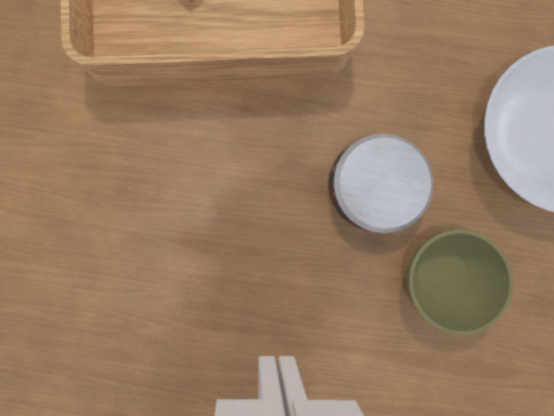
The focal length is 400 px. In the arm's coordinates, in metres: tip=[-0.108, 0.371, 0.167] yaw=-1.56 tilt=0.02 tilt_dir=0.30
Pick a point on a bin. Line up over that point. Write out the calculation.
Bin: pixel (234, 10)
Where the gripper would land: (258, 271)
Error right in the picture ≈ -0.024 m
Error up in the picture ≈ 0.245 m
Picture right, in the arm's axes = (cos(yaw), sin(yaw)) = (cos(-1.56), sin(-1.56)) = (0.011, -1.000)
Picture up, in the arm's axes = (-sin(yaw), cos(yaw)) = (1.000, 0.011)
Move = error right × picture right + error up × picture up = -0.024 × (0.011, -1.000) + 0.245 × (1.000, 0.011) = (0.245, 0.027) m
Goal = tip + move = (-0.108, 0.371) + (0.245, 0.027) = (0.137, 0.398) m
Distance to move = √(0.245² + 0.027²) = 0.246 m
Lined up before the move (within 0.02 m)? 0.246 ≥ 0.02, so no
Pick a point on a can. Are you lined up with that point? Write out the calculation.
Can: pixel (381, 184)
Where the gripper would land: (258, 271)
Error right in the picture ≈ 0.103 m
Error up in the picture ≈ 0.079 m
Picture right, in the arm's axes = (cos(yaw), sin(yaw)) = (cos(-1.56), sin(-1.56)) = (0.011, -1.000)
Picture up, in the arm's axes = (-sin(yaw), cos(yaw)) = (1.000, 0.011)
Move = error right × picture right + error up × picture up = 0.103 × (0.011, -1.000) + 0.079 × (1.000, 0.011) = (0.080, -0.102) m
Goal = tip + move = (-0.108, 0.371) + (0.080, -0.102) = (-0.028, 0.269) m
Distance to move = √(0.080² + (-0.102)²) = 0.130 m
Lined up (within 0.02 m)? 0.130 ≥ 0.02, so no
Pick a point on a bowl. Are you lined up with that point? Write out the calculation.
Bowl: pixel (459, 281)
Where the gripper would land: (258, 271)
Error right in the picture ≈ 0.183 m
Error up in the picture ≈ -0.008 m
Picture right, in the arm's axes = (cos(yaw), sin(yaw)) = (cos(-1.56), sin(-1.56)) = (0.011, -1.000)
Picture up, in the arm's axes = (-sin(yaw), cos(yaw)) = (1.000, 0.011)
Move = error right × picture right + error up × picture up = 0.183 × (0.011, -1.000) + (-0.008) × (1.000, 0.011) = (-0.006, -0.183) m
Goal = tip + move = (-0.108, 0.371) + (-0.006, -0.183) = (-0.114, 0.188) m
Distance to move = √((-0.006)² + (-0.183)²) = 0.183 m
Lined up (within 0.02 m)? 0.183 ≥ 0.02, so no
